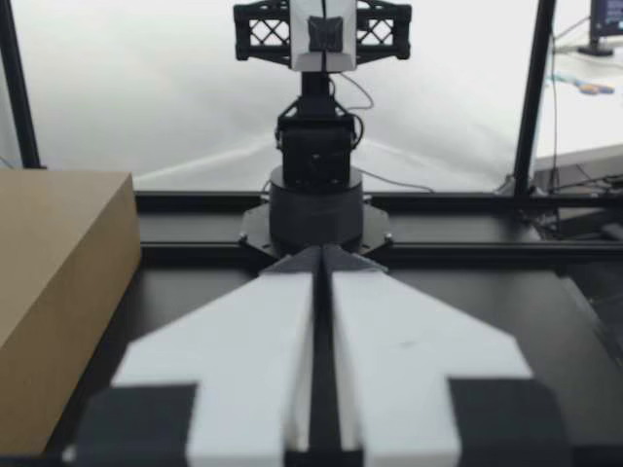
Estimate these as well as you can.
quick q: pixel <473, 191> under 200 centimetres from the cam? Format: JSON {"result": true}
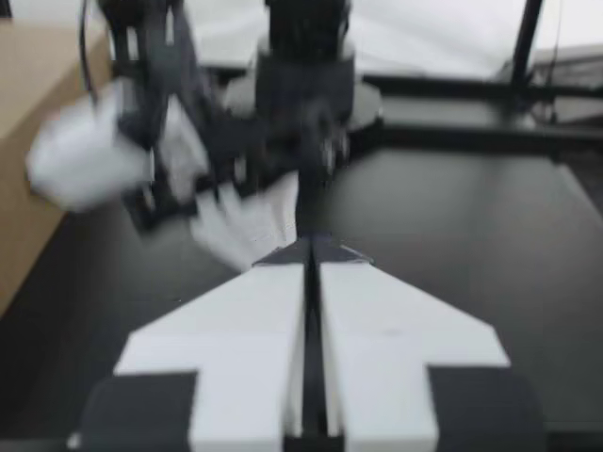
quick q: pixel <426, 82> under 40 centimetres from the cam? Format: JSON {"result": false}
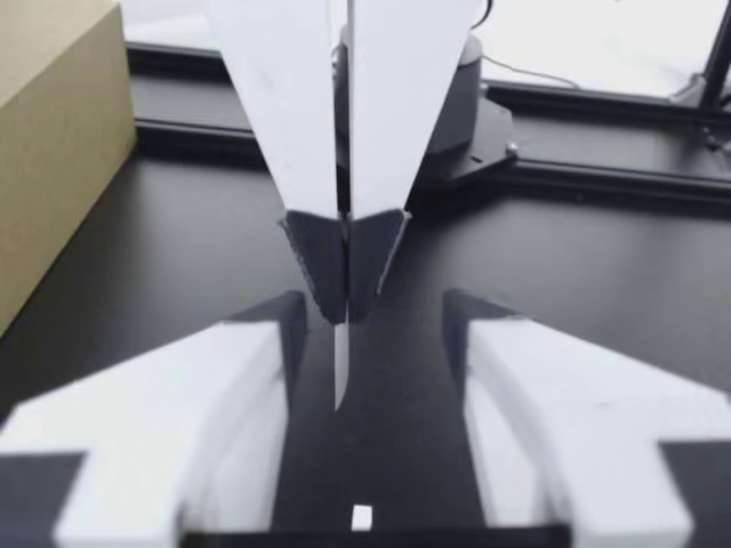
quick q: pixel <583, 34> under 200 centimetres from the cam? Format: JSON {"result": true}
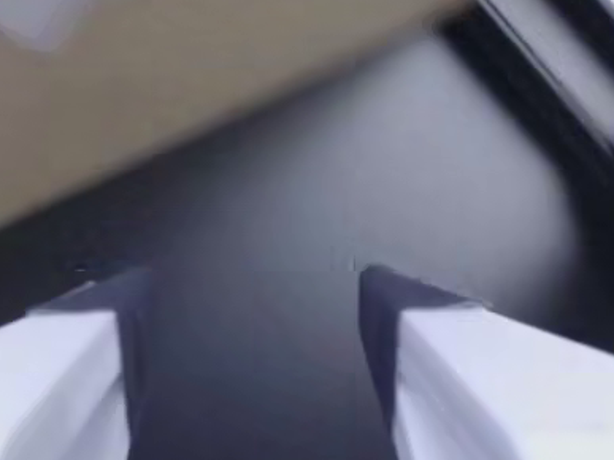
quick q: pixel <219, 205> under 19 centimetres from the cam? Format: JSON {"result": false}
